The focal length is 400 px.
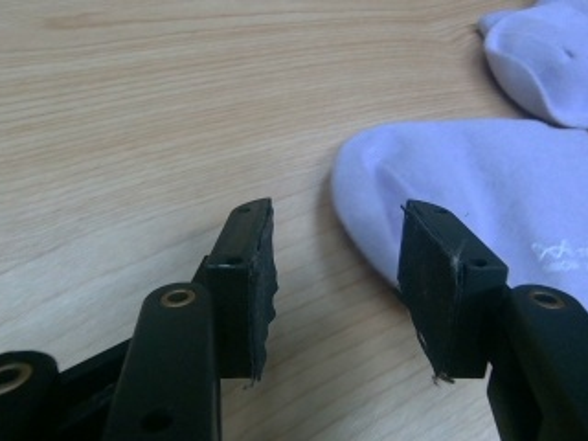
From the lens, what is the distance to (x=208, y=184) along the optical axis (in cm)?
13.2

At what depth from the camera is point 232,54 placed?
0.16m

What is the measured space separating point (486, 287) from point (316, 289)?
6.1cm

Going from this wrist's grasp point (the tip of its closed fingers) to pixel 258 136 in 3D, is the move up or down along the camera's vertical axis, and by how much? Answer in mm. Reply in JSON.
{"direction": "up", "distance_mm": 37}

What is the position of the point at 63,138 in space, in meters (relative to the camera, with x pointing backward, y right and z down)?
(-0.131, -0.076, -0.027)

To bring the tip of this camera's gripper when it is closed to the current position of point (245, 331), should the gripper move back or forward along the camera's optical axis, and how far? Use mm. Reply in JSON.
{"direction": "back", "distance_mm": 37}

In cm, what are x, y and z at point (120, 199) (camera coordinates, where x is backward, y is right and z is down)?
(-12.5, -5.4, -0.7)

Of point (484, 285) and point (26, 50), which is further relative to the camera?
point (26, 50)

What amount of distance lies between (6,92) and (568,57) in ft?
0.72

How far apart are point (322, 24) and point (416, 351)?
5.63 inches

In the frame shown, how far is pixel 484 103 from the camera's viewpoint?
0.17 metres

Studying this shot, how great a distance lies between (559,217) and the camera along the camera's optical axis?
0.14 m

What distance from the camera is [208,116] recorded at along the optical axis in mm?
145

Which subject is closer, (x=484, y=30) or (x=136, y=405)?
(x=136, y=405)

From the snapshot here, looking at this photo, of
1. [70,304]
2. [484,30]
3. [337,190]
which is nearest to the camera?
[70,304]

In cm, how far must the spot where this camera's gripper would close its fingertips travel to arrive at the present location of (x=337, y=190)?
2.4

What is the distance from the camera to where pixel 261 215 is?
9.2 centimetres

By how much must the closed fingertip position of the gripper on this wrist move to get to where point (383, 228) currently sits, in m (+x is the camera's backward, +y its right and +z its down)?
(0.000, 0.013, -0.004)

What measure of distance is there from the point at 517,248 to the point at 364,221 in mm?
49

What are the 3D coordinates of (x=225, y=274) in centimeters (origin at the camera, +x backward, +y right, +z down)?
(-7.4, -1.3, 1.0)

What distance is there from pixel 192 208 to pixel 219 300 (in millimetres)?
59

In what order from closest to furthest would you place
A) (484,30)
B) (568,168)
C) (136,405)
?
(136,405)
(568,168)
(484,30)

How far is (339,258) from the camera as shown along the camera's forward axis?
12.9 centimetres

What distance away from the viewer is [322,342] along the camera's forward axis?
0.381 ft

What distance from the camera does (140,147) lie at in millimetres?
134

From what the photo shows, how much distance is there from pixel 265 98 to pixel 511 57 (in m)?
0.11

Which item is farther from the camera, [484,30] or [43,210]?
[484,30]
